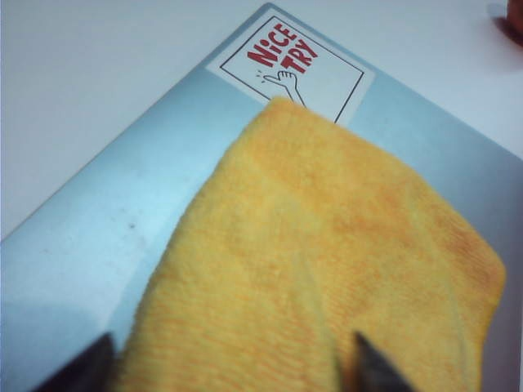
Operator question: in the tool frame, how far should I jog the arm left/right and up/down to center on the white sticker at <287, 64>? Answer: 2.0 centimetres right and 3.7 centimetres up
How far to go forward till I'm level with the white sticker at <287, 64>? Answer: 19.1 centimetres
